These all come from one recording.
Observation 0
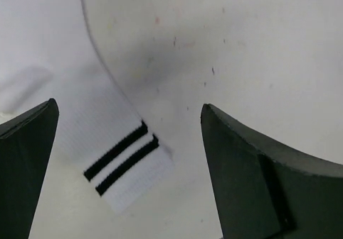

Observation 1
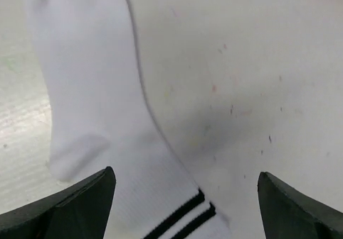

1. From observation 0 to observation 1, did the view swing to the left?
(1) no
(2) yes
2
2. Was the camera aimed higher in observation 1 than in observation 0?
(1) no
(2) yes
2
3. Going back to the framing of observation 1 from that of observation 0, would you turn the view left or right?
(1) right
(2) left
2
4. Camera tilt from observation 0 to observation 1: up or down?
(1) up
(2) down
1
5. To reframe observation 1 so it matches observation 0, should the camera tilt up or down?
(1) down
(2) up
1
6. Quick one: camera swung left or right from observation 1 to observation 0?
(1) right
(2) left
1
